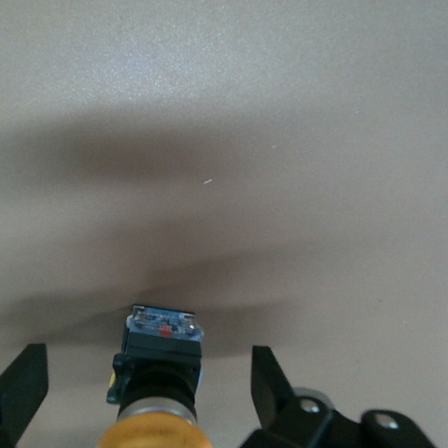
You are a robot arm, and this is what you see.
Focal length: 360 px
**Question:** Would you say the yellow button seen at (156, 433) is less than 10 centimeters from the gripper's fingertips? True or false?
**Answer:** True.

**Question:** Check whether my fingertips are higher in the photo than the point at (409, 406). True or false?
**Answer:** True.

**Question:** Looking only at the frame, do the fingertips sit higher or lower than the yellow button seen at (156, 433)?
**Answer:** Higher.

